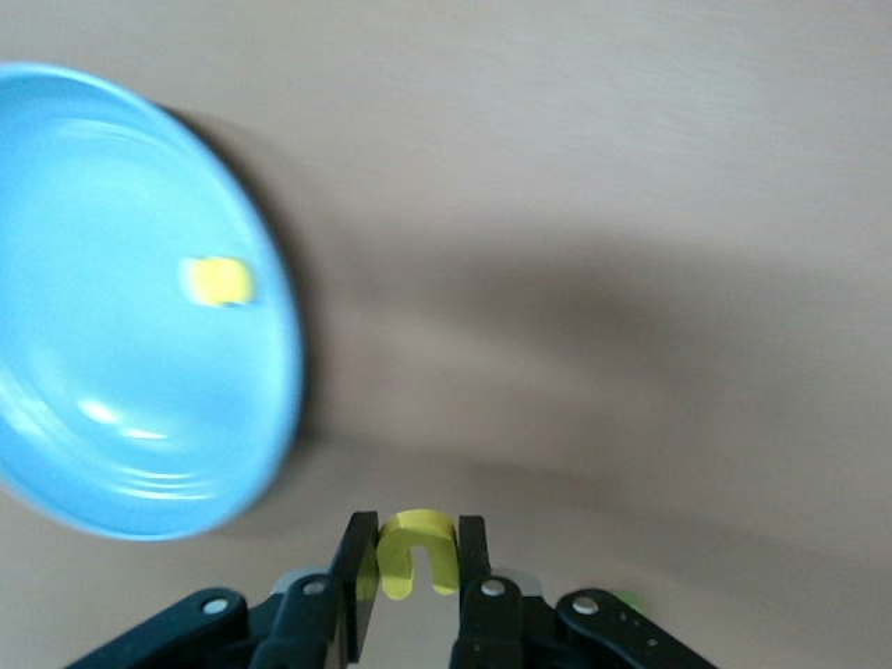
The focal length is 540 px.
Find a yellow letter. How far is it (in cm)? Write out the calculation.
Position in the image: (218, 279)
Endpoints: (218, 257), (218, 305)
Span in the image = 305 - 257 = 48 px
Physical span: about 2.0 cm
Depth = focal length * physical span / span in the image = 540 * 2.0 / 48 = 22.5 cm
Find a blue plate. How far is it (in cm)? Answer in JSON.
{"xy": [126, 417], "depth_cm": 24.8}
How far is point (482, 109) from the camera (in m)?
0.181
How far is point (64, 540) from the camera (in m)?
0.291
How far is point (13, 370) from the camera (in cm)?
25.5
